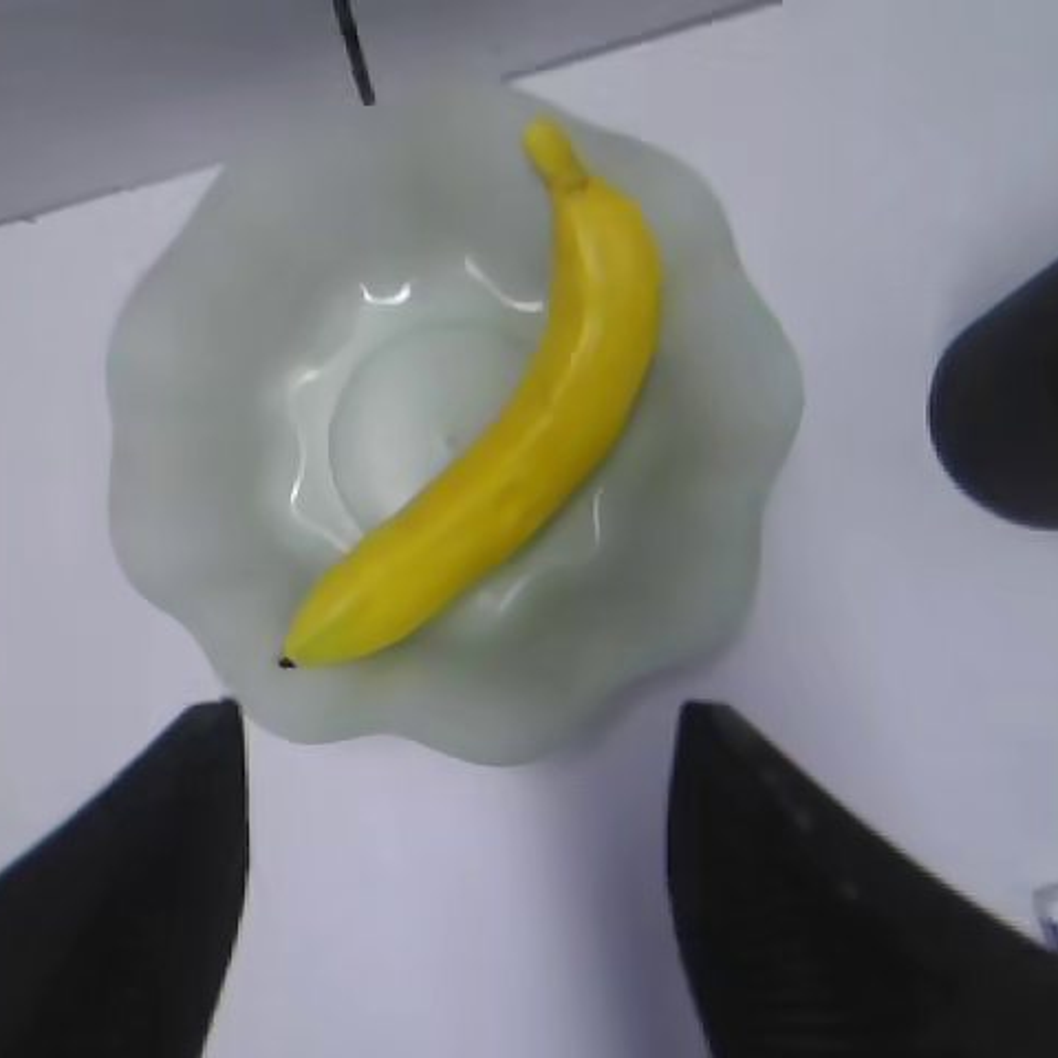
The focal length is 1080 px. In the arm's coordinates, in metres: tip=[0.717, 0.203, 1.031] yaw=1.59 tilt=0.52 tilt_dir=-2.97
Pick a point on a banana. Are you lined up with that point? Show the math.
Banana: at (558, 424)
Spot straight below the gripper: (498, 697)
Error right in the image ≈ 0.020 m
Error up in the image ≈ 0.085 m
Image right, in the arm's axes = (cos(yaw), sin(yaw)) = (cos(1.59), sin(1.59)) = (-0.019, 1.000)
Image up, in the arm's axes = (-sin(yaw), cos(yaw)) = (-1.000, -0.019)
Move = error right * image right + error up * image up = 0.020 * (-0.019, 1.000) + 0.085 * (-1.000, -0.019) = (-0.085, 0.018) m
Target = tip + move = (0.717, 0.203) + (-0.085, 0.018) = (0.632, 0.221) m
Distance to move = sqrt((-0.085)^2 + 0.018^2) = 0.087 m
Lined up (within 0.02 m)? 0.087 >= 0.02, so no
